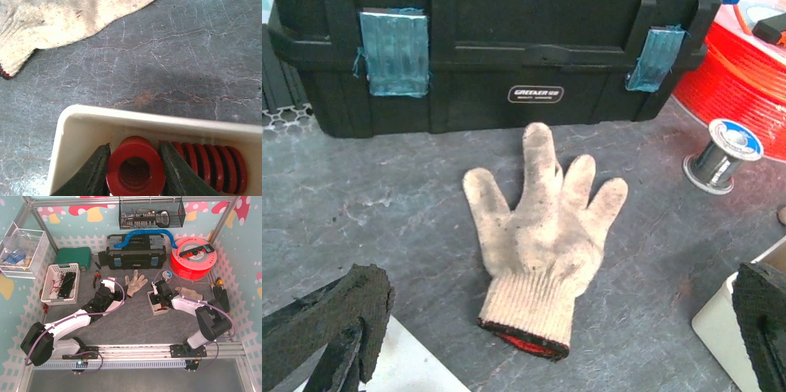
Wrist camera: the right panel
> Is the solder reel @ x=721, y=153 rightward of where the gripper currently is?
yes
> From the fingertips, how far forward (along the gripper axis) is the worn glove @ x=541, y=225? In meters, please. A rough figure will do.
roughly 0.18 m
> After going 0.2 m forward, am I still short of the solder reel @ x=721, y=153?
yes
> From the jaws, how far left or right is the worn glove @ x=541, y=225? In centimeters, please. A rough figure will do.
left 2 cm
